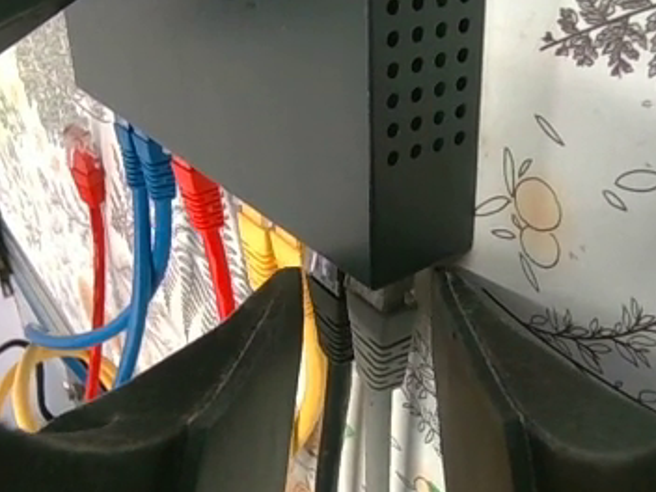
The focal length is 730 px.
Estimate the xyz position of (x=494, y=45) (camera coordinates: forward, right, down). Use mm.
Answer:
(119, 28, -34)

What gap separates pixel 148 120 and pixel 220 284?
0.199ft

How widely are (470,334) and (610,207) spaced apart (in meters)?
0.030

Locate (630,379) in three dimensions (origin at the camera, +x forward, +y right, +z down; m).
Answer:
(0.119, 0.050, 0.022)

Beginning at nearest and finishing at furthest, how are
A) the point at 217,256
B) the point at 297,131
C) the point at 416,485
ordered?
the point at 297,131
the point at 416,485
the point at 217,256

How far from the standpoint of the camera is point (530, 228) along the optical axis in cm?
12.7

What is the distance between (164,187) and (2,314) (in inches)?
23.54

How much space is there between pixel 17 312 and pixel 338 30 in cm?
73.9

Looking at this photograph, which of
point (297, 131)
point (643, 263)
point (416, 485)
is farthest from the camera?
point (416, 485)

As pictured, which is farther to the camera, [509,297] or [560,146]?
[509,297]

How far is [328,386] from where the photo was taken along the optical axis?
0.583ft

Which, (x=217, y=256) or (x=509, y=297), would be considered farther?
(x=217, y=256)

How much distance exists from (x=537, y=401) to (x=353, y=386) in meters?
0.110

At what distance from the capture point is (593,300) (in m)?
0.120

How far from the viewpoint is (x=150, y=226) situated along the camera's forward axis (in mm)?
263

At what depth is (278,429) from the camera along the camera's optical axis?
0.360ft

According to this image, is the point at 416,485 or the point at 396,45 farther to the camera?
the point at 416,485

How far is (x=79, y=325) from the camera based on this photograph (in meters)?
0.515

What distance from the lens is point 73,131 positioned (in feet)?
1.206

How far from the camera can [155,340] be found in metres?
0.357

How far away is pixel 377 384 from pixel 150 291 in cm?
13.7

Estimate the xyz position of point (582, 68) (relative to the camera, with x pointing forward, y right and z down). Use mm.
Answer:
(106, 38, -27)

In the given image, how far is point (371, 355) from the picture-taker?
153 mm
